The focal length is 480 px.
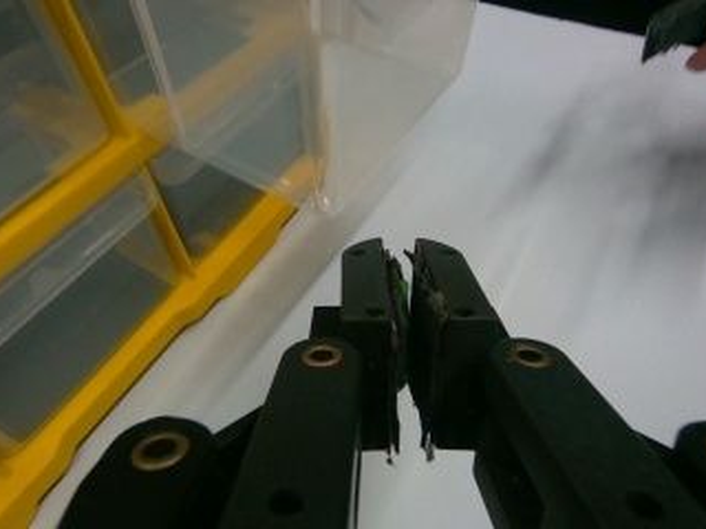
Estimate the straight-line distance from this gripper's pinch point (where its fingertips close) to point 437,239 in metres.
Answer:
0.207

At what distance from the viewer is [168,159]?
212 millimetres

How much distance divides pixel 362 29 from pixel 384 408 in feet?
0.338

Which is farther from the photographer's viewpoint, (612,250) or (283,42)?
(612,250)

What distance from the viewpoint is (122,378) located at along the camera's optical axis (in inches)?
9.42

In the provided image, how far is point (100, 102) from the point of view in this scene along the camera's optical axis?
0.595ft

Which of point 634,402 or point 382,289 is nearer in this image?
point 382,289

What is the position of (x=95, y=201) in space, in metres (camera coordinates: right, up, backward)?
(-0.103, 0.025, -0.191)

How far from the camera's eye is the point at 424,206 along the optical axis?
1.091ft

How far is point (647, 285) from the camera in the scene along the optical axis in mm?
288

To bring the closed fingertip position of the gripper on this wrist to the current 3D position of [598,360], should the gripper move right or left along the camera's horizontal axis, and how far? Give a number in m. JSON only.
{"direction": "right", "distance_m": 0.124}

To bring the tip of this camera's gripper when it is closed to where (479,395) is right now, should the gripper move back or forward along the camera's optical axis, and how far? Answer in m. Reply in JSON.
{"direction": "back", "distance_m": 0.032}

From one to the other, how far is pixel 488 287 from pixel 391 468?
12.2 centimetres

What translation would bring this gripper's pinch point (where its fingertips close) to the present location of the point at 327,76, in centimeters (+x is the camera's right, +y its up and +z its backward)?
(-1.6, 5.8, -1.4)

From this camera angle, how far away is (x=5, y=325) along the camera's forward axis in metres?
0.168

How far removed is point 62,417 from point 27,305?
0.251 feet

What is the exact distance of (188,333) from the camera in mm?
274

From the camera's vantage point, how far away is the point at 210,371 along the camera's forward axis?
0.260 meters

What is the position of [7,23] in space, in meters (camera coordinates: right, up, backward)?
(-0.105, 0.074, -0.145)

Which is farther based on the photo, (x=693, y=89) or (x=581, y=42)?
(x=581, y=42)

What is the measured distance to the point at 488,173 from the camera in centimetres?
35.0

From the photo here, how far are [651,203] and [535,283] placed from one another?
0.377ft

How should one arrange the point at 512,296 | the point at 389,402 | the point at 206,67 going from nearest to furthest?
the point at 389,402
the point at 206,67
the point at 512,296

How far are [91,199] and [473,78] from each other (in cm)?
34.7

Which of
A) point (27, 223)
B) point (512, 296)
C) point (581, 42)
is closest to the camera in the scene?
point (27, 223)

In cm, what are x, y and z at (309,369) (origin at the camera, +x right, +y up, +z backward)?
(-0.6, -1.5, -6.9)

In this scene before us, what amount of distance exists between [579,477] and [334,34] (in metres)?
0.111
